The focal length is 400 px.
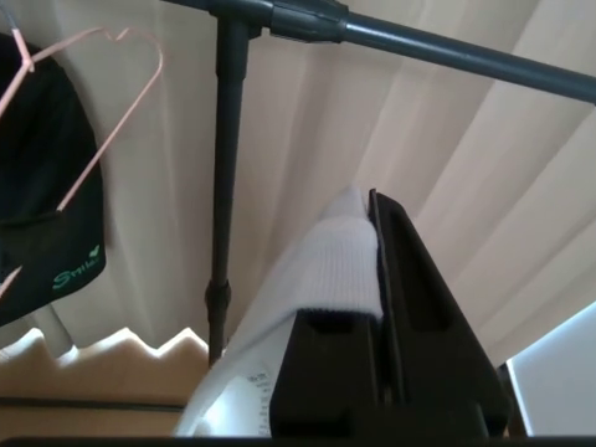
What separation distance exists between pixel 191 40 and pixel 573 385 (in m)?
1.22

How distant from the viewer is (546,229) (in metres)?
0.80

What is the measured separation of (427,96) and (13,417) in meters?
1.32

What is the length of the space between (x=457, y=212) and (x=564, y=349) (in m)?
0.63

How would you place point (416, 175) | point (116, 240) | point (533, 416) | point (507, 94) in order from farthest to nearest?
1. point (533, 416)
2. point (116, 240)
3. point (416, 175)
4. point (507, 94)

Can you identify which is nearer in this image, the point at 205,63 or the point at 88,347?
the point at 205,63

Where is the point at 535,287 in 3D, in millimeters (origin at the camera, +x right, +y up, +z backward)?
(612, -164, -962)

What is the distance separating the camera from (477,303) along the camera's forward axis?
1.04m

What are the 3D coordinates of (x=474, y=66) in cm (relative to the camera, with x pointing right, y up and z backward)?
(13.7, 12.1, -29.3)

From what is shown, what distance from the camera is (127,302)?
1.10 metres

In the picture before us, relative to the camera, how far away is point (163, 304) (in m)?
1.12

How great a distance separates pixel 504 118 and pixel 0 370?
1.46 meters

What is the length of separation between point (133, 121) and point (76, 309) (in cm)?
67.4

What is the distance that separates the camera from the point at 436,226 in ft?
2.71

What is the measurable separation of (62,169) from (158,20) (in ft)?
0.90

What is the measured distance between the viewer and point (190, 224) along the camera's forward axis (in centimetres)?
89.4

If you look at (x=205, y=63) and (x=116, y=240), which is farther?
(x=116, y=240)

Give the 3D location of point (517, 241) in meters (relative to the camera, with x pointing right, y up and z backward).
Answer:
(0.489, -0.040, -0.840)

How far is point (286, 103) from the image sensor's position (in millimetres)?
647

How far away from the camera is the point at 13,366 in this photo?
122.1cm

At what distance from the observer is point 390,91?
0.60m

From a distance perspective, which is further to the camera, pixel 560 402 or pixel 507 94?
pixel 560 402

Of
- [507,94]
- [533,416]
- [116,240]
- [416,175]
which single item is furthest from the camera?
[533,416]
